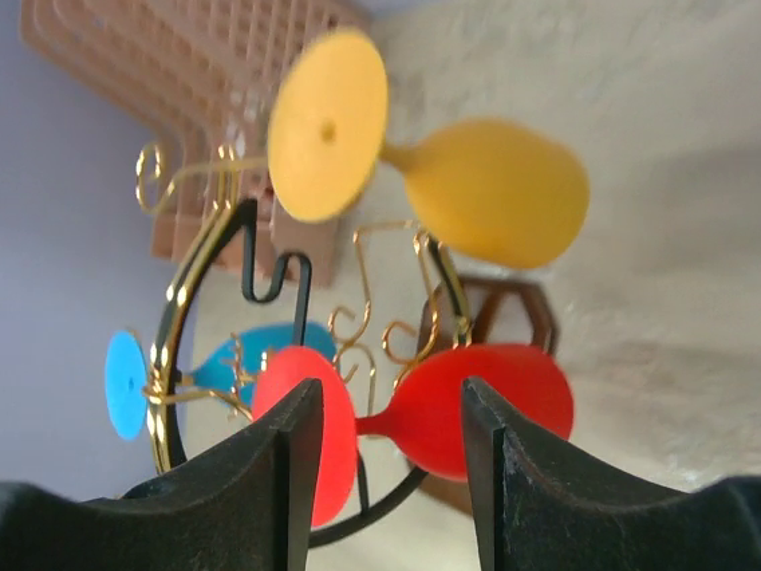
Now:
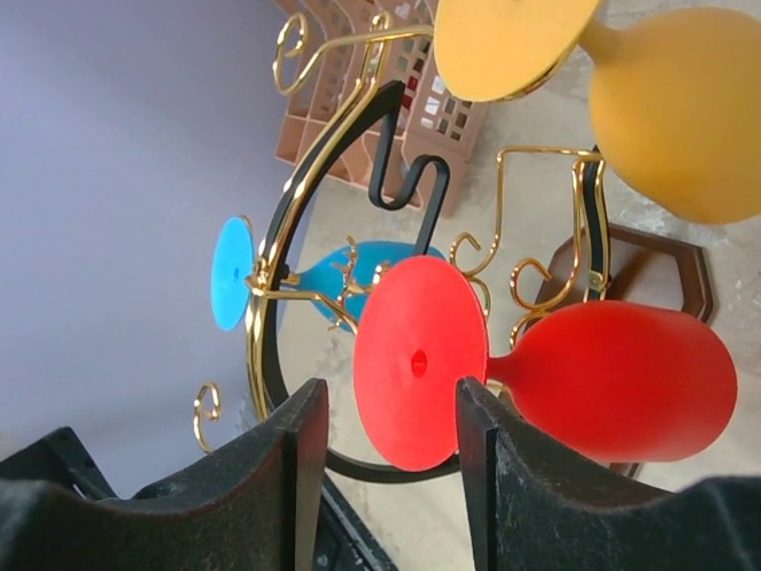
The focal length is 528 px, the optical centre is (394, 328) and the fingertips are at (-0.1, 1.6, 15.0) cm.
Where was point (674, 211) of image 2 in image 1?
[499, 262]
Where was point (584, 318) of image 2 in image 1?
[445, 364]
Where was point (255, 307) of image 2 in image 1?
[155, 413]
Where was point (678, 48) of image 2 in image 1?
[460, 154]
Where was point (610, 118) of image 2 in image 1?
[424, 206]
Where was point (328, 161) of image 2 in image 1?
[203, 271]
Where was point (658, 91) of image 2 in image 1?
[454, 185]
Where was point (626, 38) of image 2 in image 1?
[419, 152]
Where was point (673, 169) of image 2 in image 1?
[482, 236]
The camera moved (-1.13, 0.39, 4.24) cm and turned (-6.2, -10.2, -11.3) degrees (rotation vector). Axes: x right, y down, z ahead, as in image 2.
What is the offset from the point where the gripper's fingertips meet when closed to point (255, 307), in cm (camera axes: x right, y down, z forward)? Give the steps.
Match in image 1: (155, 413)
Lens distortion: small
With the camera's turn undone = (155, 413) rotated by (6.2, 10.2, 11.3) degrees = (256, 316)
Parallax in y = 316 - 307 = 9 px, too small to triangulate
Depth ~ 26.4 cm
Right of the camera = (x - centre x) * depth / focal length = (255 - 394) * 26.4 / 528 = -7.0 cm
Down from the camera = (y - centre y) * depth / focal length = (307 - 328) * 26.4 / 528 = -1.1 cm
From the fingertips = (right, down, depth) - fingertips = (-7.0, -1.1, 26.4) - (-0.1, 1.6, 15.0) = (-6.9, -2.7, 11.4) cm
Is that point where the fingertips would close? no
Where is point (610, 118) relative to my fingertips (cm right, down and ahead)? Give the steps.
Match in image 1: (424, 206)
Lens distortion: small
With the camera's turn undone = (424, 206) rotated by (6.2, 10.2, 11.3) degrees = (553, 158)
Parallax in x = 553 - 610 = -57 px
Pixels from centre = 553 - 394 = 159 px
Depth = (focal length * move right - pixels from centre * move ahead) / parallax = (528 * (-1.13) - 159 * 4.24) / (-57) = (-596.64 - 674.16) / (-57) = -1270.8 / (-57) = 22.3 cm
Right of the camera ~ 9.2 cm
Down from the camera ~ -9.0 cm
From the fingertips = (right, down, depth) - fingertips = (9.2, -9.0, 22.3) - (-0.1, 1.6, 15.0) = (9.3, -10.6, 7.3) cm
Is that point where the fingertips would close? no
